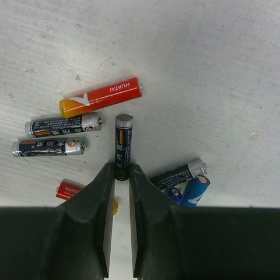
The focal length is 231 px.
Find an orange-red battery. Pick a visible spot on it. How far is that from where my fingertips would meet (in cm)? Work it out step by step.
Where the fingertips would meet: at (121, 168), depth: about 14.9 cm
Orange-red battery: at (101, 97), depth: about 11.5 cm
Ahead = object depth - fingertip depth = 11.5 - 14.9 = -3.4 cm
Right of the fingertips: about -0.9 cm
Down from the fingertips: about -4.0 cm
Distance = sqrt(ahead^2 + right^2 + down^2) = sqrt((-3.4)^2 + (-0.9)^2 + (-4.0)^2) = 5.3 cm
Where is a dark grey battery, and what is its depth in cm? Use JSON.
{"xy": [123, 143], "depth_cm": 13.0}
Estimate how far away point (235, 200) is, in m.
0.162
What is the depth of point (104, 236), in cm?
7.1
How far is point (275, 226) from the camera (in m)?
0.032
